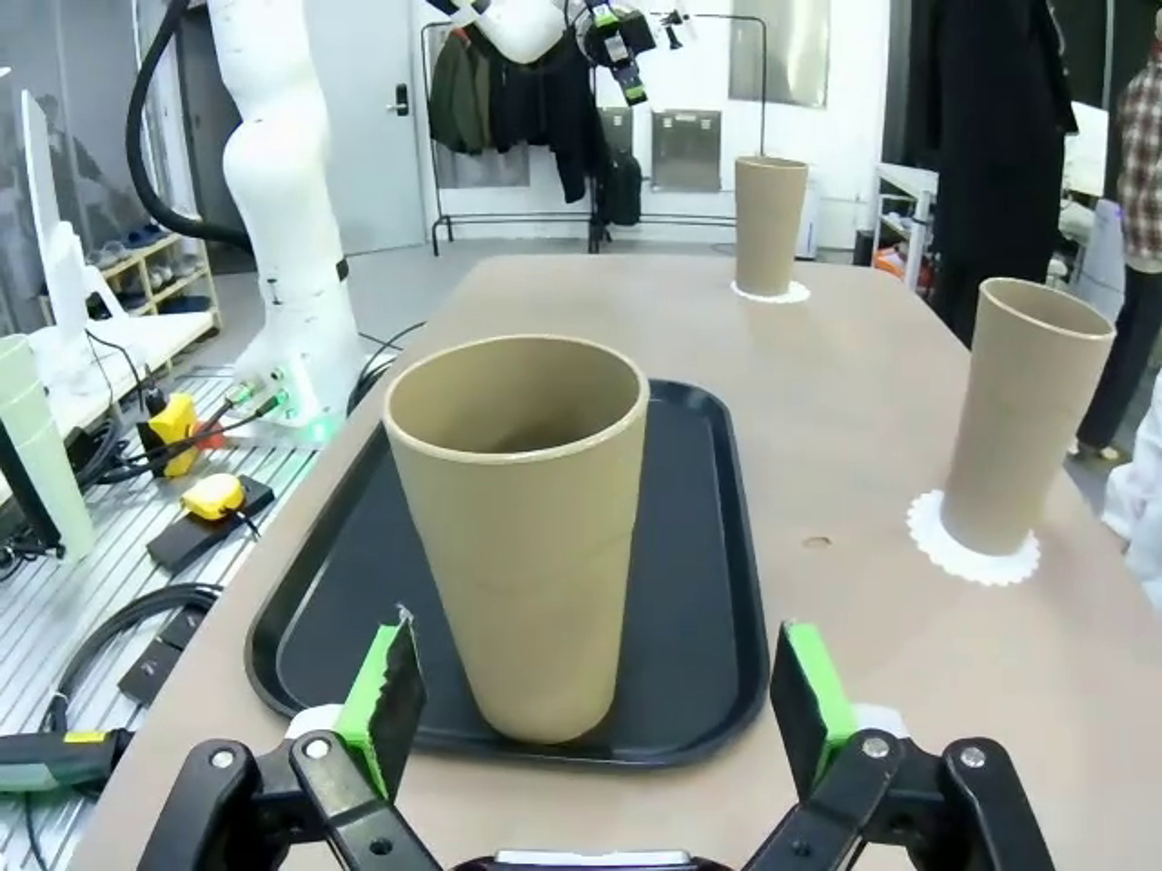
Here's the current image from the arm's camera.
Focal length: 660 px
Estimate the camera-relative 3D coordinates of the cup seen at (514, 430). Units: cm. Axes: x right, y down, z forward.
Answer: (-2.8, -1.0, 26.3)
